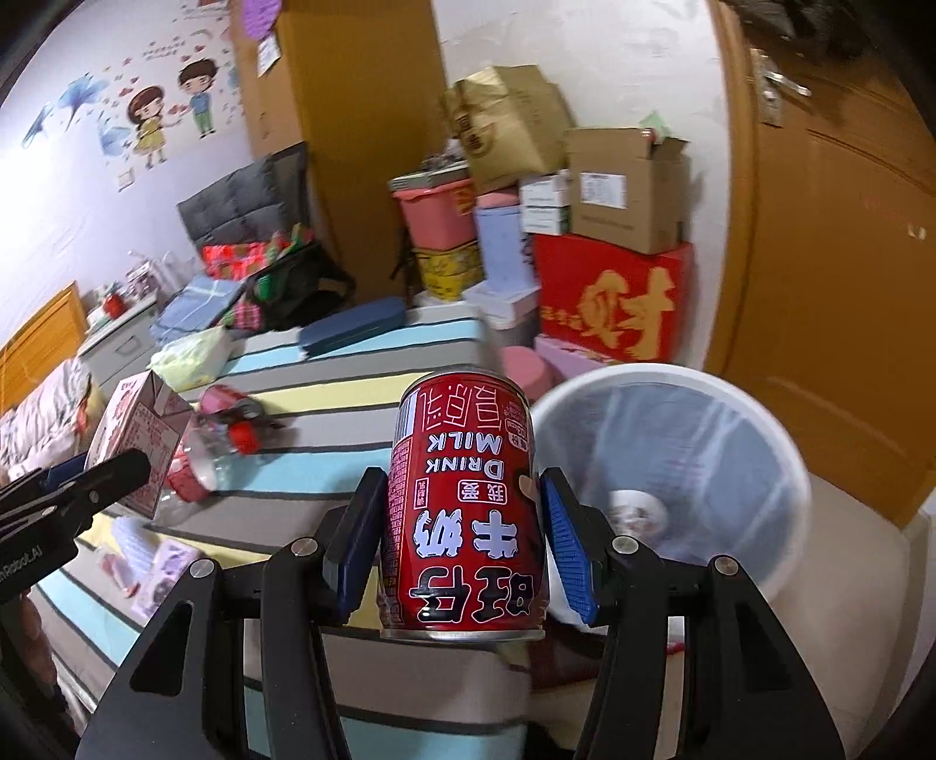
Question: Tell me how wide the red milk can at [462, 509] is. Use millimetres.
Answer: I'd estimate 42 millimetres.

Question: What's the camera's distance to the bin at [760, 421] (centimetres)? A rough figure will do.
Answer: I'd estimate 22 centimetres.

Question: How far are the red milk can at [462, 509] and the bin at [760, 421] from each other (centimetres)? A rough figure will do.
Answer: My estimate is 28 centimetres.

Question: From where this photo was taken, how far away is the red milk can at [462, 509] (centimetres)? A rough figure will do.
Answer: I'd estimate 9 centimetres.

